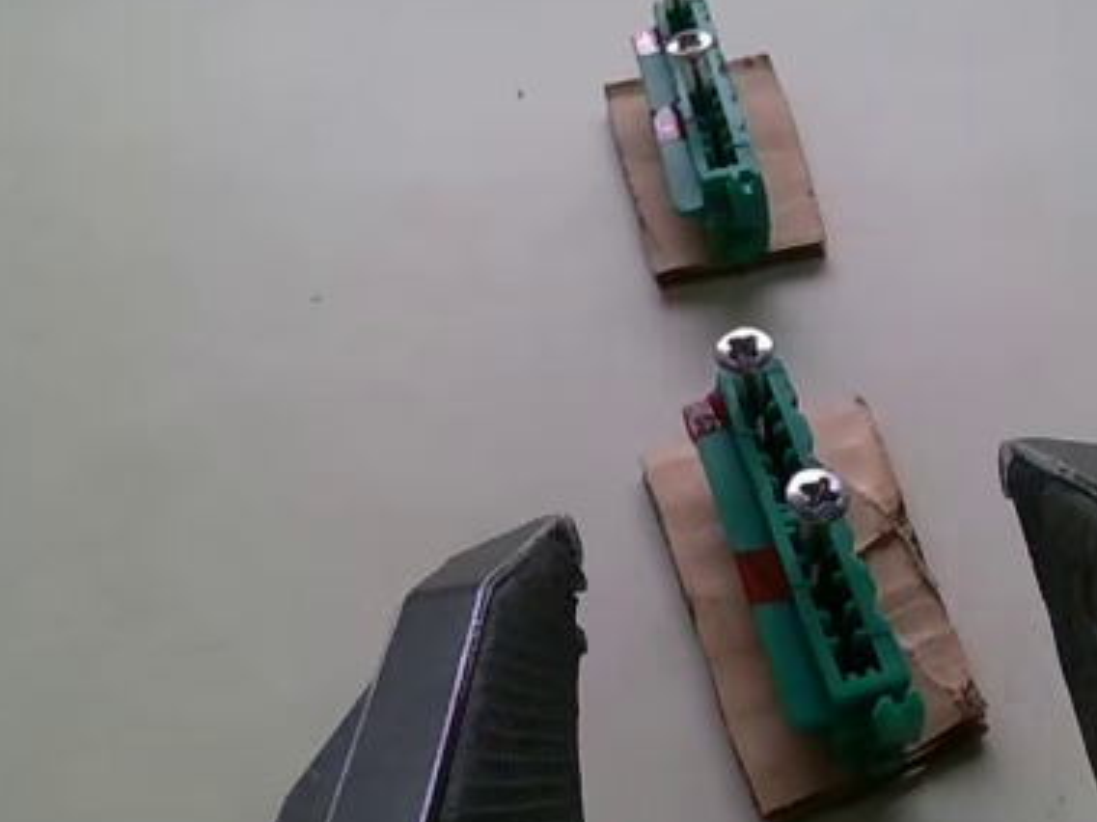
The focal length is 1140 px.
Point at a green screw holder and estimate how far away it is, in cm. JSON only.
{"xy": [837, 661], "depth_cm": 11.7}
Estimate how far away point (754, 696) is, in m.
0.130
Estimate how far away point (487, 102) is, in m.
0.192
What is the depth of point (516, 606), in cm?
8.0
